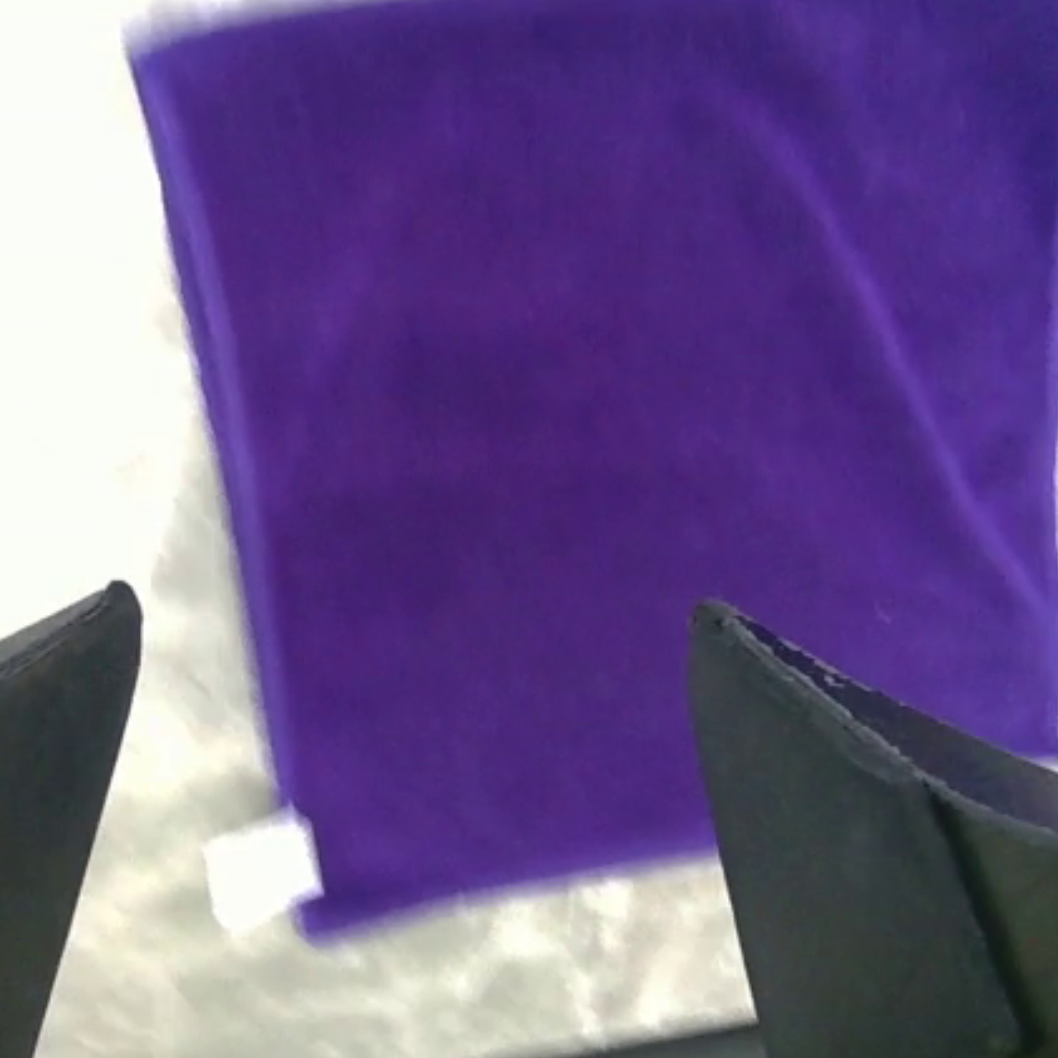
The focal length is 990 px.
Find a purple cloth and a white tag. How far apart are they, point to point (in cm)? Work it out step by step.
Purple cloth: pixel (616, 300), depth ≈ 29.8 cm
White tag: pixel (260, 865), depth ≈ 30.7 cm
Gap across the image ≈ 20.7 cm
Depth gap = 30.7 - 29.8 = 0.9 cm
Straight-line distance = √(gap across the image² + depth gap²) = √(20.7² + 0.9²) = 20.7 cm
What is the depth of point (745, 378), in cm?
31.3
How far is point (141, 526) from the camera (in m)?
0.288
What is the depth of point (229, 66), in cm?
26.2
